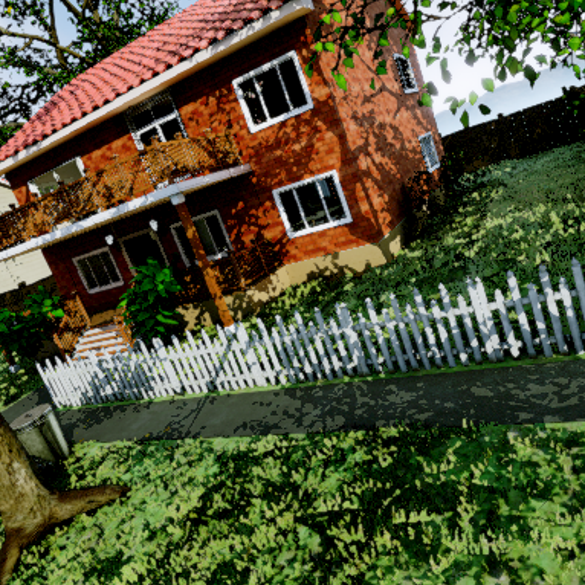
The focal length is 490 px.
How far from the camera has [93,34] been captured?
74.9 feet

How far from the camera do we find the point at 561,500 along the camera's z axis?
407cm

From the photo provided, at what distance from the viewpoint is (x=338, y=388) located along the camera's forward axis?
7.49 m

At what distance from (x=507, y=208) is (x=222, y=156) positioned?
323 inches

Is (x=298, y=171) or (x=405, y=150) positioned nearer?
(x=298, y=171)

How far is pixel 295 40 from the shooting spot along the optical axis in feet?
37.6

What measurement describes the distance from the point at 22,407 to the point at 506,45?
13.6 m

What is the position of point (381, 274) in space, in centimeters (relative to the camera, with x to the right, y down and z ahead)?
(232, -51, 1242)

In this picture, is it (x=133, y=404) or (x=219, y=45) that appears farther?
(x=219, y=45)

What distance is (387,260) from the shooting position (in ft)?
41.6

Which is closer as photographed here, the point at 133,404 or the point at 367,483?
the point at 367,483

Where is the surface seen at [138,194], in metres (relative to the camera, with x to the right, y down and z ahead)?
(-4.79, -3.14, 15.70)

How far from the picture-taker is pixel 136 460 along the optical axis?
7.81 m

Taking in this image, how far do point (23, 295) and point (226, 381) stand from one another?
18.2m

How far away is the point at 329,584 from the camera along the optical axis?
433cm

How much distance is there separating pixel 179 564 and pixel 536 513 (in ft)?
11.7

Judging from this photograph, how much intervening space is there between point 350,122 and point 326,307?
4870 mm

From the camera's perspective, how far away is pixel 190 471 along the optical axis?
691 cm

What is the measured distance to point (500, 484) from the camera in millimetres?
4493

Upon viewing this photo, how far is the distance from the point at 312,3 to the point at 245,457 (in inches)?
388

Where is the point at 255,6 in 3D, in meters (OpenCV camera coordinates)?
(-0.84, -6.85, 11.39)

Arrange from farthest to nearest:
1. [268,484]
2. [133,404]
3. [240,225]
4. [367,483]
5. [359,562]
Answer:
[240,225], [133,404], [268,484], [367,483], [359,562]

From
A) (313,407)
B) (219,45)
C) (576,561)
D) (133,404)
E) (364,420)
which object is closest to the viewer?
(576,561)
